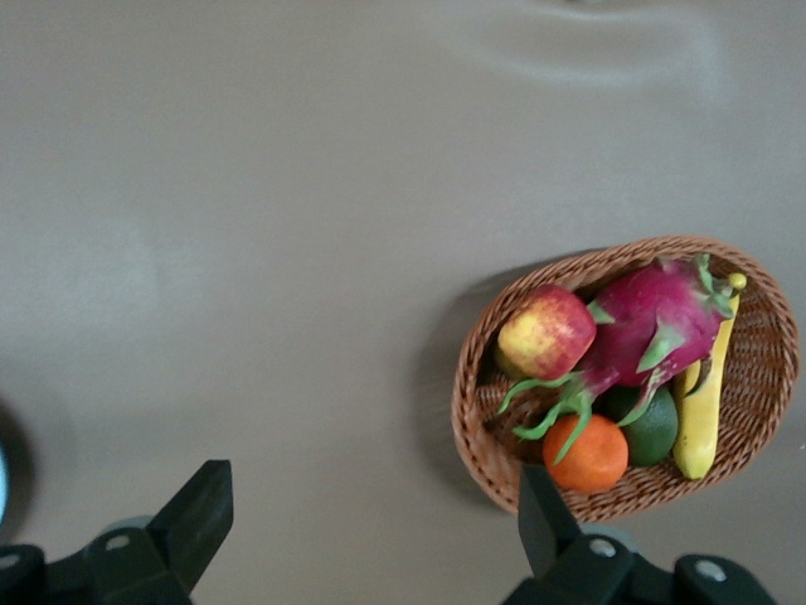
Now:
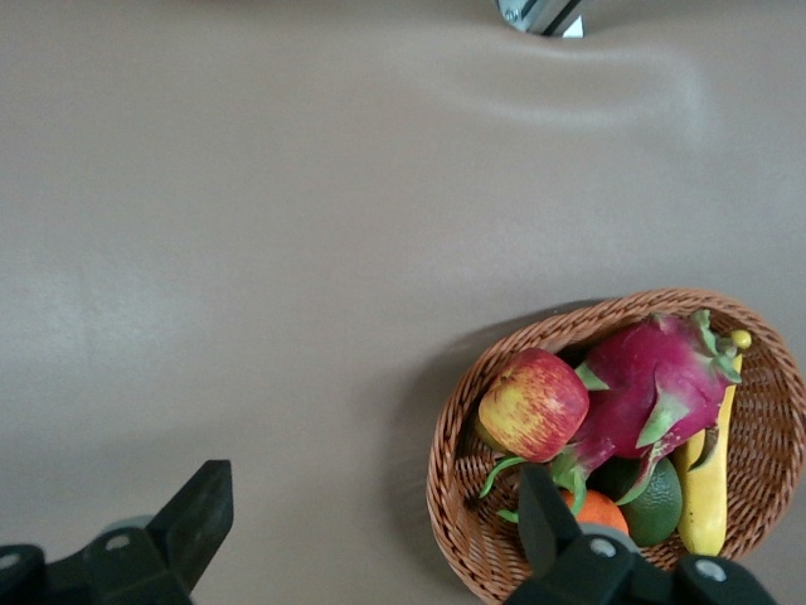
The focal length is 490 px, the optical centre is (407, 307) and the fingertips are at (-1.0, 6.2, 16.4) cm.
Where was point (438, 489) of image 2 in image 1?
[462, 407]
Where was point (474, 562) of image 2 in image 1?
[490, 472]
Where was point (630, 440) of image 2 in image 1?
[632, 367]
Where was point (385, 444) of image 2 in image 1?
[414, 372]
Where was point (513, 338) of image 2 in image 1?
[529, 277]
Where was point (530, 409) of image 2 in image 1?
[543, 333]
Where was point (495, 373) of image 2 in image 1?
[513, 308]
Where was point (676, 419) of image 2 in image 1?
[673, 347]
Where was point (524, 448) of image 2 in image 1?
[537, 367]
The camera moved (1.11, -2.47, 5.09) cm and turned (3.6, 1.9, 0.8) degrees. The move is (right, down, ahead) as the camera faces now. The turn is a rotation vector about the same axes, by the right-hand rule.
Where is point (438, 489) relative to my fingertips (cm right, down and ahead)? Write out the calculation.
Match in image 1: (462, 407)
Lens distortion: small
Without the rotation = (462, 407) rotated by (-3.6, -1.9, -0.8) degrees = (448, 438)
Disparity in y = 438 − 489 = -51 px
Pixels from centre = 438 − 307 = 131 px
Depth = (focal length × move down − pixels from centre × move ahead) ÷ disparity = (490 × (-2.47) − 131 × 5.09) ÷ (-51) = (-1210.3 − 666.79) ÷ (-51) = -1877.09 ÷ (-51) = 36.8 cm
Right of the camera = (x − centre x) × depth ÷ focal length = (438 − 407) × 36.8 ÷ 490 = 2.3 cm
Down from the camera = (y − centre y) × depth ÷ focal length = (489 − 307) × 36.8 ÷ 490 = 13.7 cm
From the fingertips = (right, down, depth) − fingertips = (2.3, 13.7, 36.8) − (-1.0, 6.2, 16.4) = (3.3, 7.5, 20.4) cm
If I closed now, would that point be between the fingertips? no
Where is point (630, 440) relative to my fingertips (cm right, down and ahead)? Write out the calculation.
Match in image 1: (632, 367)
Lens distortion: small
Without the rotation = (632, 367) rotated by (-3.6, -1.9, -0.8) degrees = (616, 394)
Disparity in y = 394 − 440 = -46 px
Pixels from centre = 394 − 307 = 87 px
Depth = (focal length × move down − pixels from centre × move ahead) ÷ disparity = (490 × (-2.47) − 87 × 5.09) ÷ (-46) = (-1210.3 − 442.83) ÷ (-46) = -1653.13 ÷ (-46) = 35.9 cm
Right of the camera ≈ 16.5 cm
Down from the camera ≈ 9.8 cm
From the fingertips = (right, down, depth) − fingertips = (16.5, 9.8, 35.9) − (-1.0, 6.2, 16.4) = (17.5, 3.6, 19.5) cm
If I closed now, would that point be between the fingertips? no
